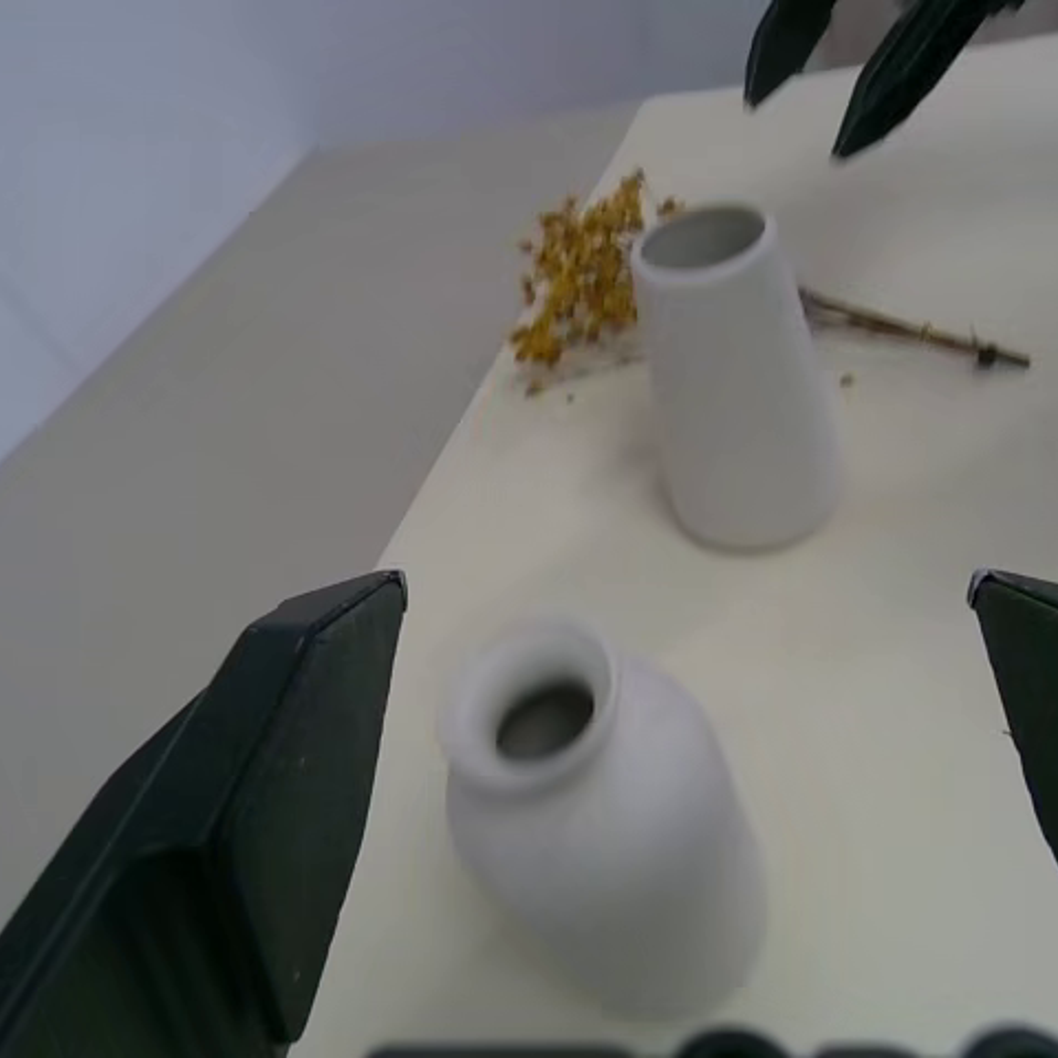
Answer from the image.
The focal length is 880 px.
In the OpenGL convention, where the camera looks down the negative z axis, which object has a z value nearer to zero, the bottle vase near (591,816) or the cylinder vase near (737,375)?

The bottle vase.

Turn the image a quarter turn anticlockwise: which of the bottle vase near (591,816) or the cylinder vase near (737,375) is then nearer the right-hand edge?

The bottle vase.

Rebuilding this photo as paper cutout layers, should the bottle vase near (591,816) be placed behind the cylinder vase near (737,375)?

No.

